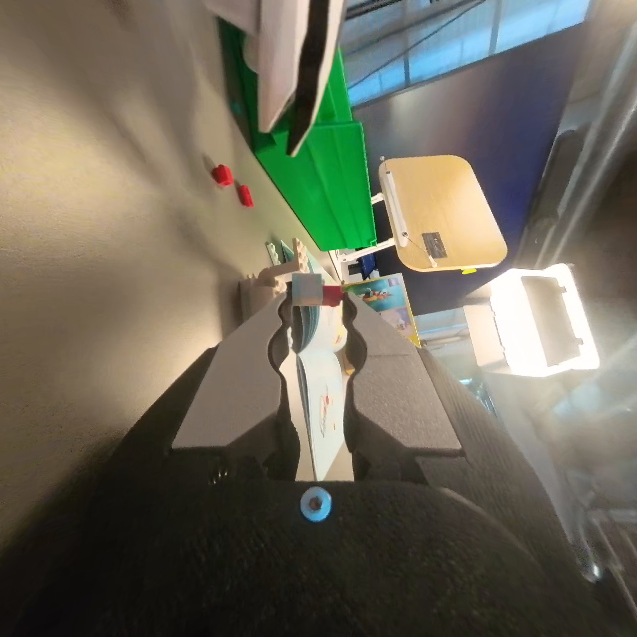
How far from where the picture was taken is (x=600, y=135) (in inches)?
80.10

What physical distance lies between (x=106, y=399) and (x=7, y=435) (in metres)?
0.02

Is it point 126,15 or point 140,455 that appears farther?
point 126,15

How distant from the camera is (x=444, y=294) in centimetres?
224.4

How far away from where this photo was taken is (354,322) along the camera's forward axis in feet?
0.35

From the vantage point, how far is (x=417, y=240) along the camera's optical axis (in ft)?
1.93

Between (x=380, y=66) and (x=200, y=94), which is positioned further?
(x=380, y=66)

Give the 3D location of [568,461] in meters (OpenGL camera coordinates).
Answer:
(3.387, -1.942, -3.626)

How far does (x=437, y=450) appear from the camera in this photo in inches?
2.48

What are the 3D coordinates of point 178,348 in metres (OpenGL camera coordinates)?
(-0.062, -0.013, -0.119)

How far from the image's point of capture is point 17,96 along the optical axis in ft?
0.26

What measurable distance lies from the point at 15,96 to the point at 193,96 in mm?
122

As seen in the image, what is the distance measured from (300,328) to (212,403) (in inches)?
8.29

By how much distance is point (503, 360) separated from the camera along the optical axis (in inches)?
29.29

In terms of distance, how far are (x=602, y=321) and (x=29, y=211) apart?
165.97 inches

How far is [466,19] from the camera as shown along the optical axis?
2.04 metres

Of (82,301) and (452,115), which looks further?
(452,115)

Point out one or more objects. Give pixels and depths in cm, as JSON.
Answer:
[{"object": "pale green brick", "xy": [305, 289], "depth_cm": 13.9}, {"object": "red brick", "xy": [331, 296], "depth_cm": 13.9}]
